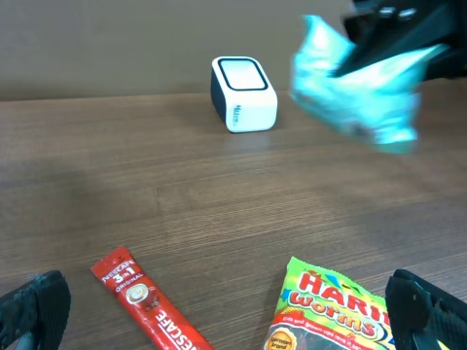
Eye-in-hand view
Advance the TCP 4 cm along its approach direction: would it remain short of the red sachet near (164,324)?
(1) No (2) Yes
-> 2
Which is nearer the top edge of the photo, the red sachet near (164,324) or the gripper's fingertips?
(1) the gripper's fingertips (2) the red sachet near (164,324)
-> 1
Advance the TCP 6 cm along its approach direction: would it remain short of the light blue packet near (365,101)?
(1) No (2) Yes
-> 2
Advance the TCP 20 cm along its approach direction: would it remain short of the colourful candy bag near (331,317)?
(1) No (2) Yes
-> 1
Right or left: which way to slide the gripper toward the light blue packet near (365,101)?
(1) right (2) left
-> 1
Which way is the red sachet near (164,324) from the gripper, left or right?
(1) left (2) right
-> 1
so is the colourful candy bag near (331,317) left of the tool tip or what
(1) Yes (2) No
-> 2
